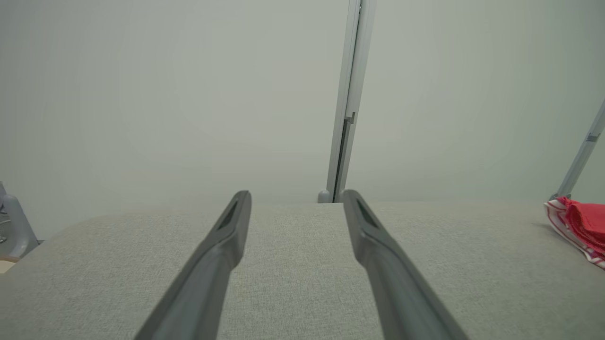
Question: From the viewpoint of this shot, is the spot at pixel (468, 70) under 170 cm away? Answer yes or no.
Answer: Yes.

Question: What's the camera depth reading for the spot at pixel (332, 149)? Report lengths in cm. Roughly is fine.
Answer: ~74 cm.

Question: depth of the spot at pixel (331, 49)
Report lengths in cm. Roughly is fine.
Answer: ~62 cm.

